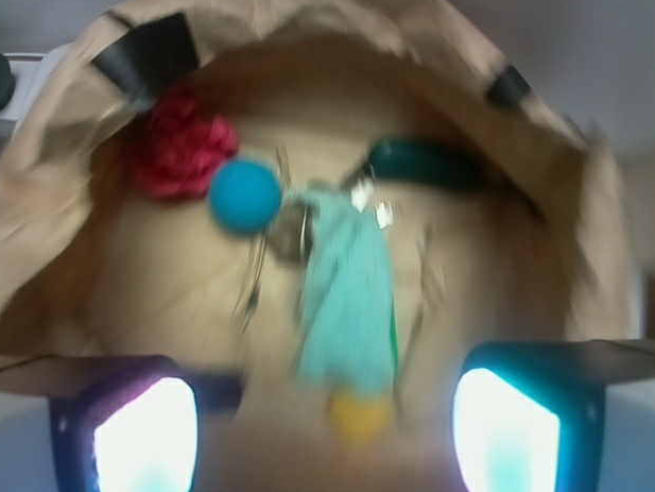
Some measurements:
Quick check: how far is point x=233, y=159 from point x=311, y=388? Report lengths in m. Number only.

0.138

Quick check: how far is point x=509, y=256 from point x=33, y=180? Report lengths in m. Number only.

0.245

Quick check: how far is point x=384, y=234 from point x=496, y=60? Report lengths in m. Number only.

0.103

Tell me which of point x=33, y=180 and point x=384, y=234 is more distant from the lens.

point x=384, y=234

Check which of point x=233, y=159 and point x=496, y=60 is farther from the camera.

point x=233, y=159

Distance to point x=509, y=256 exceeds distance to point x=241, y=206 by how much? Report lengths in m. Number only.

0.047

